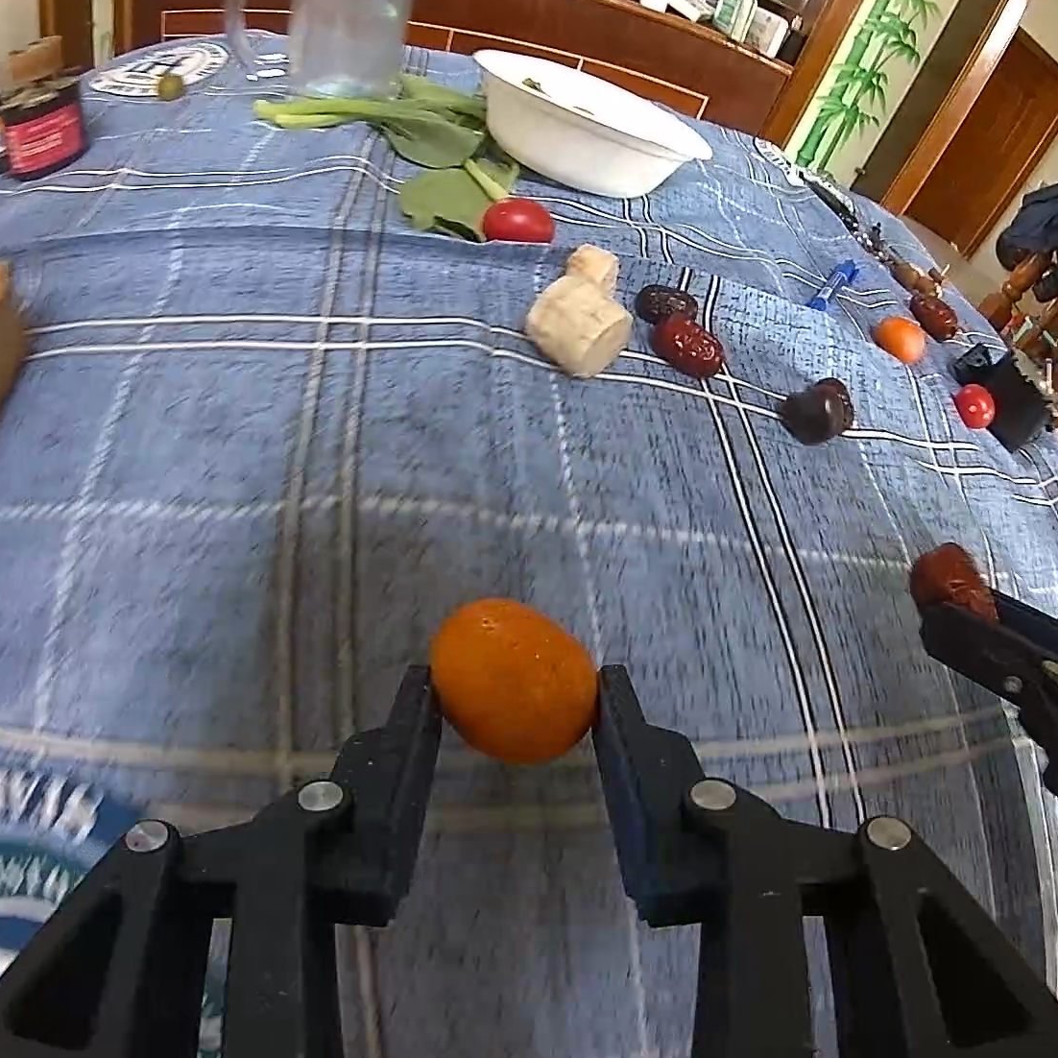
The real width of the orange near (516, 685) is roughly 0.034 m.
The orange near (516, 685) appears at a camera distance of 0.102 m.
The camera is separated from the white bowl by 0.252 m.
